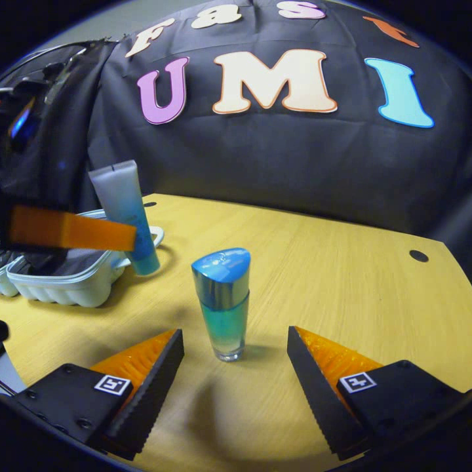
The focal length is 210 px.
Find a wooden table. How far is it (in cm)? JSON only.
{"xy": [341, 288], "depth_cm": 30.5}
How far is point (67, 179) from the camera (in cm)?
76.5
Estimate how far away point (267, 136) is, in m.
0.532
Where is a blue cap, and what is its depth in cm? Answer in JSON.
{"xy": [224, 301], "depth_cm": 14.7}
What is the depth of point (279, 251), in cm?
42.0
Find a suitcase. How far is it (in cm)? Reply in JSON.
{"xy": [60, 278], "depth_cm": 21.2}
